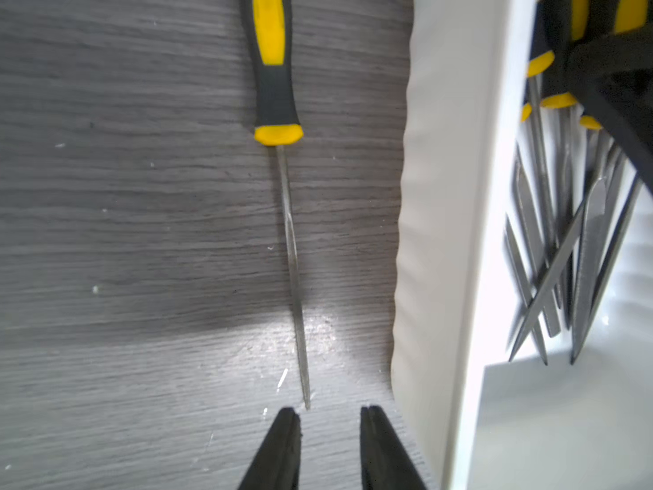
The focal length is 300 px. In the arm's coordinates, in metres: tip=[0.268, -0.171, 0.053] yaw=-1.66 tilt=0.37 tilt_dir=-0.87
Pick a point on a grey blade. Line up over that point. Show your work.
Grey blade: pixel (514, 254)
Going straight down, the gripper lands at: (301, 357)
Error right in the image ≈ 0.103 m
Error up in the image ≈ 0.040 m
Image right, in the arm's axes = (cos(yaw), sin(yaw)) = (cos(-1.66), sin(-1.66)) = (-0.089, -0.996)
Image up, in the arm's axes = (-sin(yaw), cos(yaw)) = (0.996, -0.089)
Move = error right · image right + error up · image up = 0.103 · (-0.089, -0.996) + 0.040 · (0.996, -0.089) = (0.031, -0.106) m
New position = tip + move = (0.268, -0.171) + (0.031, -0.106) = (0.299, -0.277) m
Length of the move = √(0.031² + (-0.106)²) = 0.110 m
Already lined up (within 0.02 m)? 0.110 ≥ 0.02, so no
